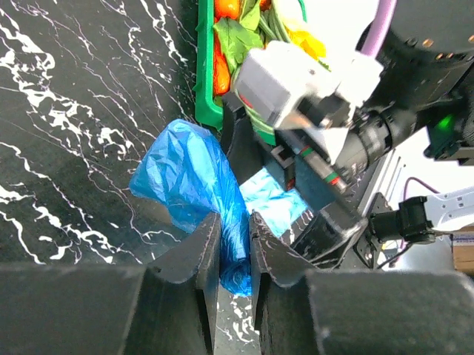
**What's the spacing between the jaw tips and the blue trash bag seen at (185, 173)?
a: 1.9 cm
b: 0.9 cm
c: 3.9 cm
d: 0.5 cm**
c

